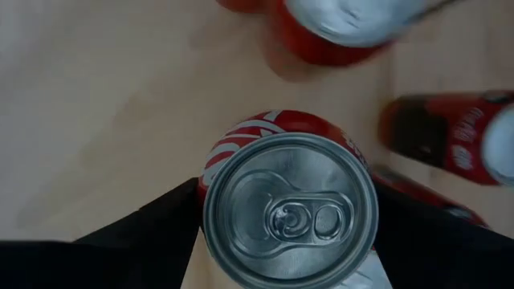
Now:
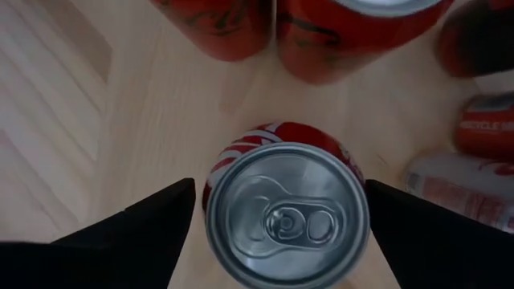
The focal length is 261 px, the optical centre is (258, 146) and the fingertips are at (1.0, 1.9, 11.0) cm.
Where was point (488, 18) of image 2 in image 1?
[416, 113]
